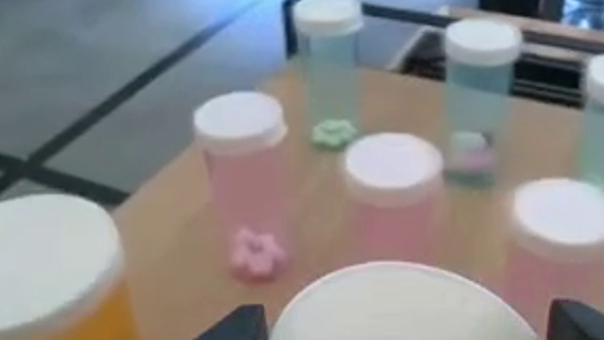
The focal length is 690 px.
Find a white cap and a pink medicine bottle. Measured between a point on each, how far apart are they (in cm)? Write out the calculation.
White cap: at (17, 271), depth: about 14.9 cm
Pink medicine bottle: at (237, 119), depth: about 20.5 cm
Gap across the image: about 5.7 cm
Depth gap = 20.5 - 14.9 = 5.6 cm
Straight-line distance = sqrt(gap across the image^2 + depth gap^2) = sqrt(5.7^2 + 5.6^2) = 8.0 cm
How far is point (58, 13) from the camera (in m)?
2.795
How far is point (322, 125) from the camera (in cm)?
29.9
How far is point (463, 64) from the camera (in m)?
0.244
